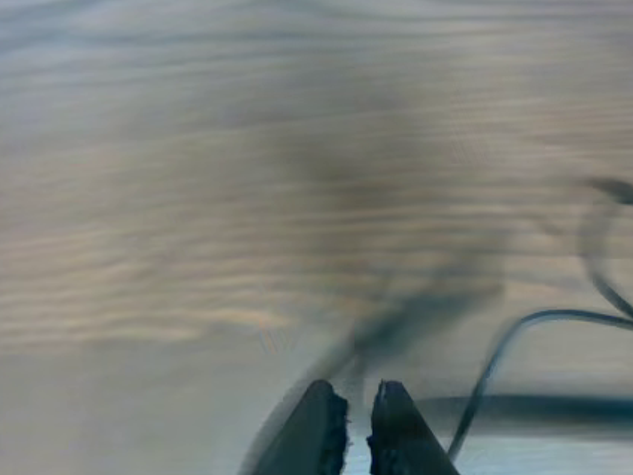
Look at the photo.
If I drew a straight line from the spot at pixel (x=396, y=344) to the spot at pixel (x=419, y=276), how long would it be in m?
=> Approximately 0.045 m
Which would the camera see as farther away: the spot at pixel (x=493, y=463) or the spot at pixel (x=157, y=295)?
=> The spot at pixel (x=157, y=295)
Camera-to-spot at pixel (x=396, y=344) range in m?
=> Approximately 0.291 m
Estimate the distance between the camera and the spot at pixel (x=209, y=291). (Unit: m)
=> Approximately 0.317 m
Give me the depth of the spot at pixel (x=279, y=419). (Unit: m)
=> Approximately 0.289 m
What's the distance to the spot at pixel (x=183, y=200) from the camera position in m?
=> Approximately 0.336 m
